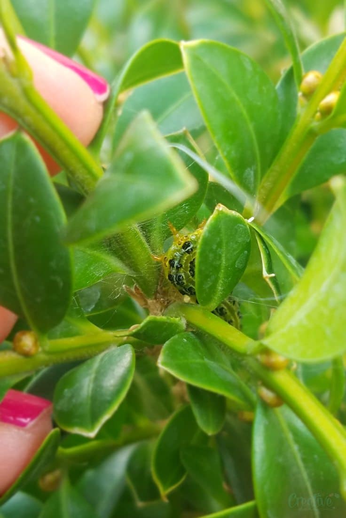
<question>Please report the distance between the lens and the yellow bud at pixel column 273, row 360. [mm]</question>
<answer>85 mm</answer>
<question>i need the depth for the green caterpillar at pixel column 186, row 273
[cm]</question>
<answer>9.5 cm</answer>
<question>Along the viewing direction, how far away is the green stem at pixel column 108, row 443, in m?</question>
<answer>0.111 m</answer>
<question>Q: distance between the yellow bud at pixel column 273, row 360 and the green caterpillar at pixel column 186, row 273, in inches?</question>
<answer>0.7 in</answer>
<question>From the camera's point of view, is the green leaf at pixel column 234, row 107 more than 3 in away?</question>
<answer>yes</answer>
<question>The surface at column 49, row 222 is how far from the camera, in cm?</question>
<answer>7.6 cm</answer>
